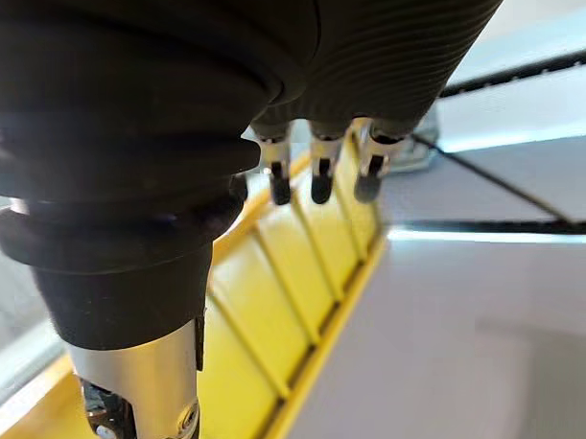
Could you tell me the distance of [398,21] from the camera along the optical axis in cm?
6.8

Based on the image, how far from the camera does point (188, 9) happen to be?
0.046 meters

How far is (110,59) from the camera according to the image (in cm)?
4.4

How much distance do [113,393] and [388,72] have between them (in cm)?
11.4

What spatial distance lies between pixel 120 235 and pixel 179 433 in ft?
0.244

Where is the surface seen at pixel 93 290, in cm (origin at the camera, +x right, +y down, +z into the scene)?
(-4.3, 1.5, 6.1)

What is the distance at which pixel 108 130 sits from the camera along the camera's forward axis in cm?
4.8

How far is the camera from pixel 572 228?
2.526 ft

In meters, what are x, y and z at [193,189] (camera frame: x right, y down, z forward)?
(-0.021, -0.006, 0.061)

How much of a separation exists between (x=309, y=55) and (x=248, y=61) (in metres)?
0.019

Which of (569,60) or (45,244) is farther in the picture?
(569,60)

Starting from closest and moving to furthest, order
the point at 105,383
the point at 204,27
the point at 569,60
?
the point at 204,27
the point at 105,383
the point at 569,60

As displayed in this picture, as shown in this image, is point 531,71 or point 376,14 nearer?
point 376,14

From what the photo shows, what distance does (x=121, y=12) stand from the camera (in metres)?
0.042

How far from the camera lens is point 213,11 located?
49 mm

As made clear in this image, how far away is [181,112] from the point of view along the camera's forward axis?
0.054 metres

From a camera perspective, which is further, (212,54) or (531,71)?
(531,71)

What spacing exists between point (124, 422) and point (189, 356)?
2.4 centimetres

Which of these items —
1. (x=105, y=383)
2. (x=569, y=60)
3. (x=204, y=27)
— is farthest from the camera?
(x=569, y=60)

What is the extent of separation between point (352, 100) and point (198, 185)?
0.202 feet

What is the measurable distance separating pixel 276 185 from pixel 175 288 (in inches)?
4.34

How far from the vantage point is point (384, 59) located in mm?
78

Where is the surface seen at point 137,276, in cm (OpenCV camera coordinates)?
(-3.4, 1.3, 6.2)
